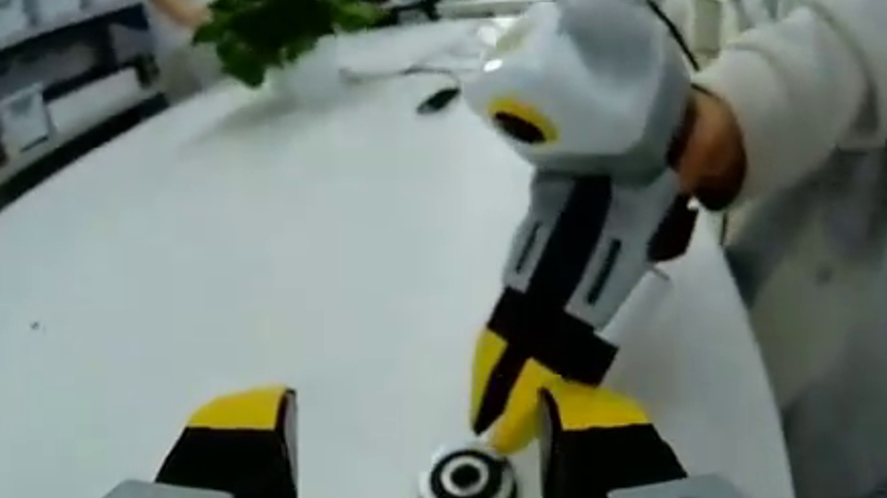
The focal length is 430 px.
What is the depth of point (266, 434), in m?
0.081
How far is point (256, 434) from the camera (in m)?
0.080
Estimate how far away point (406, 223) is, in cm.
38.2
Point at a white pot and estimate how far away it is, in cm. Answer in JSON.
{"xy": [310, 79], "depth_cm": 78.4}
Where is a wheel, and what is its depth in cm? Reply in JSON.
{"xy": [468, 484], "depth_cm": 15.0}
